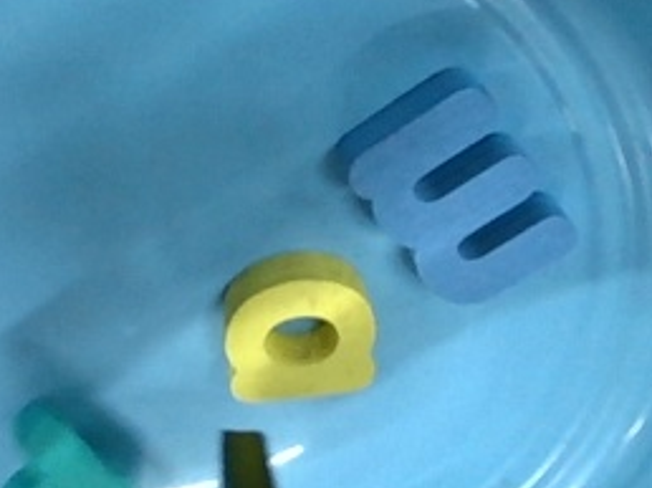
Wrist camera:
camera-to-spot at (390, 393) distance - 7.1 inches
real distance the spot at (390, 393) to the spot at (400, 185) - 1.8 inches
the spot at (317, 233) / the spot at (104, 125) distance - 1.5 inches
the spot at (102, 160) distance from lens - 5.7 inches
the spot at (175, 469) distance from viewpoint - 7.3 inches
